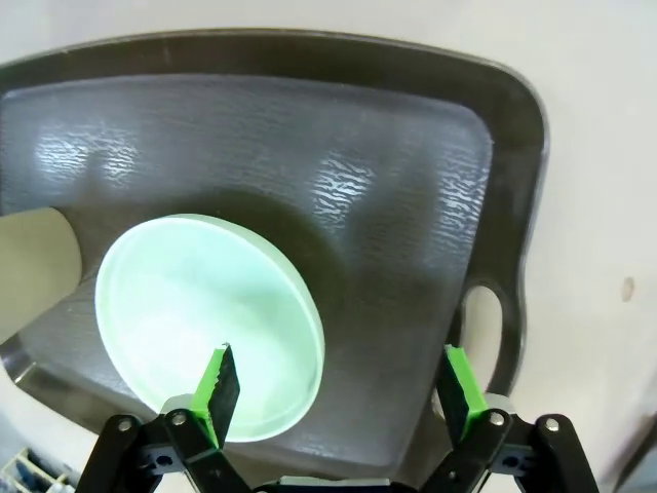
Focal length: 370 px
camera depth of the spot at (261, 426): 165 millimetres.
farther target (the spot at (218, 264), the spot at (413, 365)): The spot at (413, 365).
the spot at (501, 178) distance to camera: 160 millimetres.
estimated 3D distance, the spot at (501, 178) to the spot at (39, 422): 511 millimetres.
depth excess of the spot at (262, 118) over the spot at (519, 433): 85 millimetres.
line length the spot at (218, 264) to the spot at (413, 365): 122 millimetres.
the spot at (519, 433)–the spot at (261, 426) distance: 121 millimetres.
